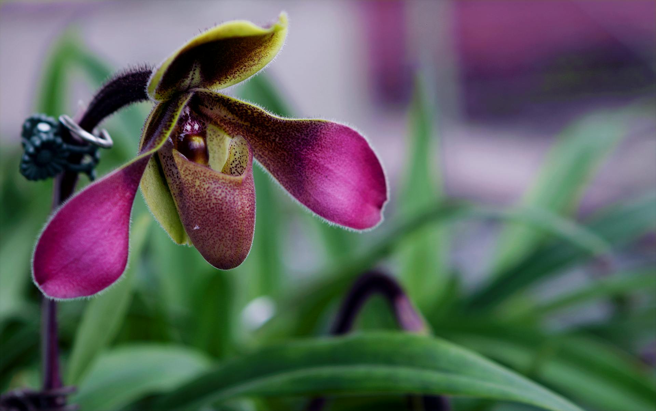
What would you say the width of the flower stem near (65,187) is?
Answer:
3 mm
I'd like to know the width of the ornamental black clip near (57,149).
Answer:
14 mm
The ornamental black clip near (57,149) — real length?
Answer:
22 mm
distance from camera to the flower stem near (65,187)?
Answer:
210 mm
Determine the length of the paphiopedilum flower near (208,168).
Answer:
75 mm
